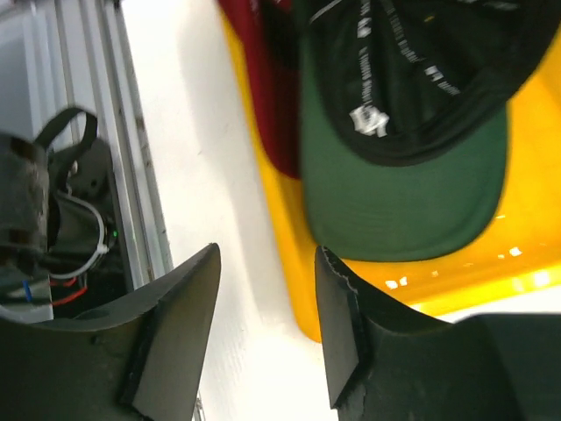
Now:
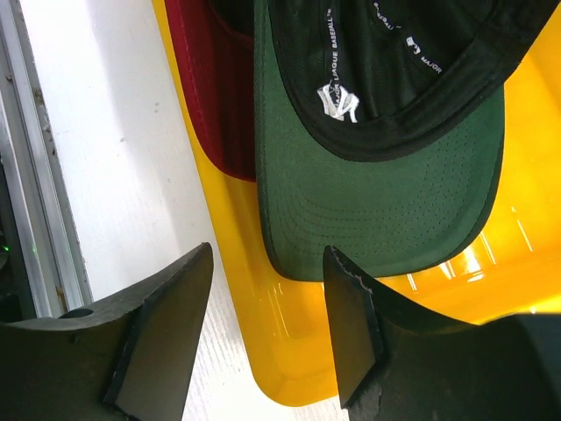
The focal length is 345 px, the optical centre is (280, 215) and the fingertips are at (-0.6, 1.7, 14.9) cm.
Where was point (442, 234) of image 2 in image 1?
[457, 226]
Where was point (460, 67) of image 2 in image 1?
[473, 90]
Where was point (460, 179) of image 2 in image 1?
[472, 181]
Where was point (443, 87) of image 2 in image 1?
[458, 106]
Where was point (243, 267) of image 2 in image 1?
[291, 247]
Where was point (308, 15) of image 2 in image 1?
[346, 53]
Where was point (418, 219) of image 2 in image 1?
[436, 214]
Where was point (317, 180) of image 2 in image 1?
[349, 181]
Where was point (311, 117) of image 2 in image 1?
[345, 133]
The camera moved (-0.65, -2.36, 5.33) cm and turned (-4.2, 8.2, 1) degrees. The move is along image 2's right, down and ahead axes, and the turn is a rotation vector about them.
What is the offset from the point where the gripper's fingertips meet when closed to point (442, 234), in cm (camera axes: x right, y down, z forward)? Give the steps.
Same point in image 1: (457, 226)
Lens distortion: small
Without the rotation = (457, 226) rotated by (4.2, -8.2, -1) degrees = (399, 198)
Parallax in x = 399 - 442 = -43 px
Pixels from centre = 399 - 280 = 119 px
Depth = (focal length · move right - pixels from centre · move ahead) / parallax = (345 · (-0.65) - 119 · 5.33) / (-43) = (-224.25 - 634.27) / (-43) = -858.52 / (-43) = 20.0 cm
Right of the camera = (x - centre x) · depth / focal length = (442 - 280) · 20.0 / 345 = 9.4 cm
Down from the camera = (y - centre y) · depth / focal length = (234 - 215) · 20.0 / 345 = 1.1 cm
Offset = (right, down, depth) - fingertips = (9.4, 1.1, 20.0) - (-0.6, 1.7, 14.9) = (10.0, -0.6, 5.1) cm
Would the fingertips close on that exact spot? no
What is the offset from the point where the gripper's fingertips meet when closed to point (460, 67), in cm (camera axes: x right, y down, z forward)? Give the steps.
Same point in image 1: (473, 90)
Lens distortion: small
Without the rotation = (473, 90) rotated by (4.2, -8.2, -1) degrees = (415, 67)
Parallax in x = 415 - 460 = -45 px
Pixels from centre = 415 - 280 = 135 px
Depth = (focal length · move right - pixels from centre · move ahead) / parallax = (345 · (-0.65) - 135 · 5.33) / (-45) = (-224.25 - 719.55) / (-45) = -943.8 / (-45) = 21.0 cm
Right of the camera ≈ 11.1 cm
Down from the camera ≈ -9.1 cm
Offset = (right, down, depth) - fingertips = (11.1, -9.1, 21.0) - (-0.6, 1.7, 14.9) = (11.7, -10.8, 6.1) cm
Would the fingertips close on that exact spot? no
